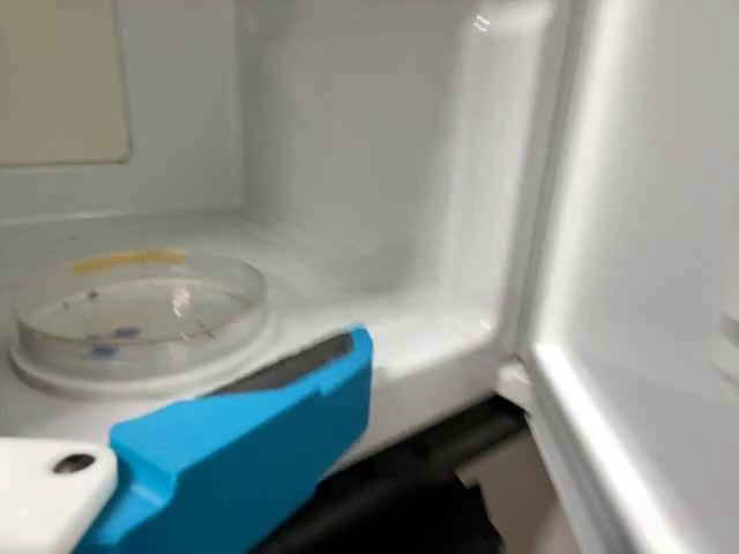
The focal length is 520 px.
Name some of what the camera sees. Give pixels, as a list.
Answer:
- dish (140, 317)
- incubator (348, 139)

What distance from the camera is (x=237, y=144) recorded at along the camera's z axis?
39.5 cm

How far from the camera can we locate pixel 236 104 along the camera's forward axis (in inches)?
15.32
